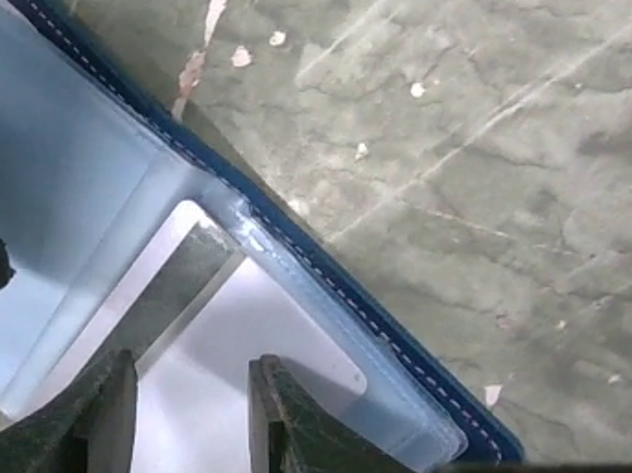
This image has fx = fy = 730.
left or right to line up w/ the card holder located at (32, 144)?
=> left
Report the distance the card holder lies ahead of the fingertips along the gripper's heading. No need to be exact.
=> around 4 cm
